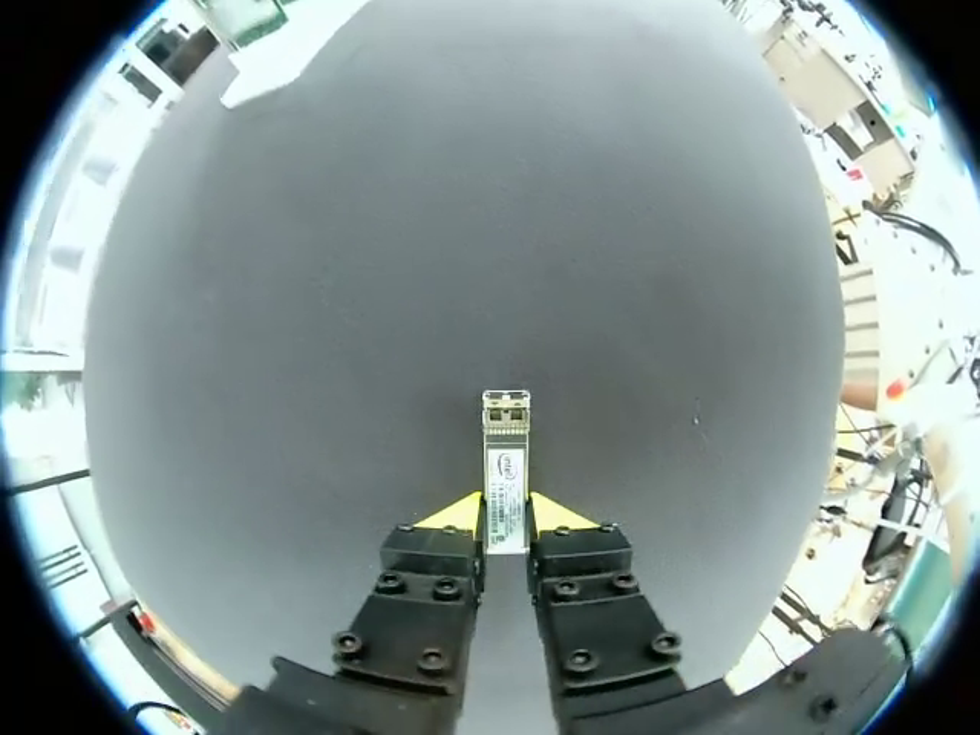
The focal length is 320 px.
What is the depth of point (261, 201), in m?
0.11
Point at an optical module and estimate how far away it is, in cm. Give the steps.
Position in the image: (506, 444)
Endpoints: (484, 472), (527, 472)
Size in pixels = 527 - 484 = 43 px
Real size ≈ 1.4 cm
Depth = focal length * real size / size in pixels = 320 * 1.4 / 43 = 10.4 cm
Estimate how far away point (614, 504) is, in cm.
10.8
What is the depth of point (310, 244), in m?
0.11
